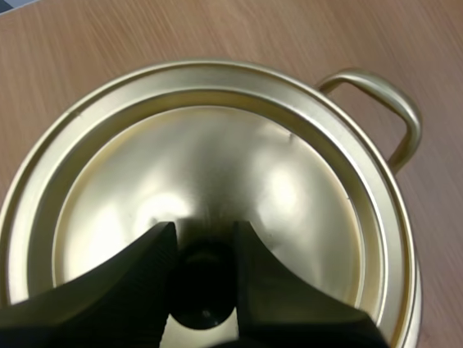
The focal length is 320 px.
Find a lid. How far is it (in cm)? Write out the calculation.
Location: (199, 144)
Endpoints: (17, 174), (404, 213)
Span in the image = sqrt((404 - 17)**2 + (213 - 174)**2) = 389 px
Real span ~ 16.2 cm
Distance from the camera = focal length * real span / span in the image = 320 * 16.2 / 389 = 13.3 cm
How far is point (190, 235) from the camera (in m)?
0.138
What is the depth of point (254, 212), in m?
0.140
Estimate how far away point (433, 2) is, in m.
0.242
